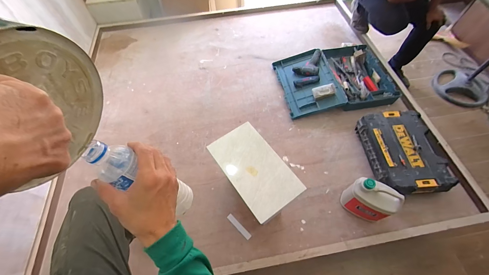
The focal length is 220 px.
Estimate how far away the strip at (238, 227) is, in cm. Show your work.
Edge pixels: (228, 215), (250, 238)
Physical size ≈ 14.7 cm
Size in the image = sqrt((250 - 228)^2 + (238 - 215)^2) = 32 px
Distance = focal length * physical size / size in the image = 220 * 14.7 / 32 = 101.1 cm
